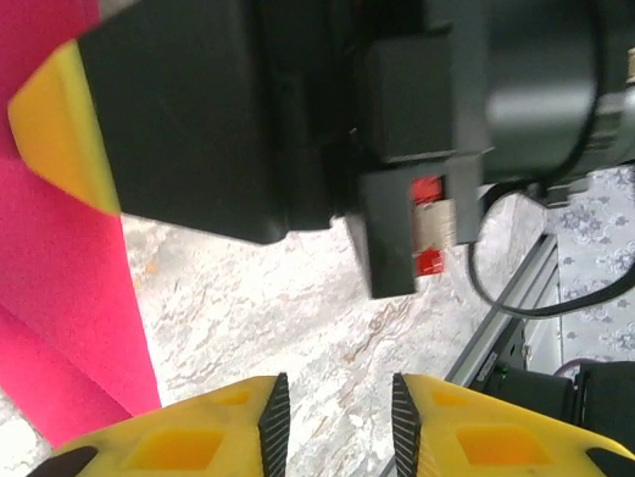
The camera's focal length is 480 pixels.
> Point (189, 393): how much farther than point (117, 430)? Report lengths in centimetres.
9.9 cm.
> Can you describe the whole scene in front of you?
Your two yellow gripper fingers, with dark ridged tips, reach in from the bottom edge over a pale marbled surface. A black mechanical part with a yellow end and a cable crosses the top, and a bright pink sheet lies along the left side. On the right are a metal rail, more black equipment and a floral-patterned surface.
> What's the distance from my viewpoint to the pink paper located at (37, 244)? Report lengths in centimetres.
12.6 cm.
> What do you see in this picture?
A black piece of robotic equipment with a yellow tip hangs over a marbled surface with a bright pink sheet on the left, while yellow gripper fingers show at the bottom.
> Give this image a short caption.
Robot equipment above a marbled surface
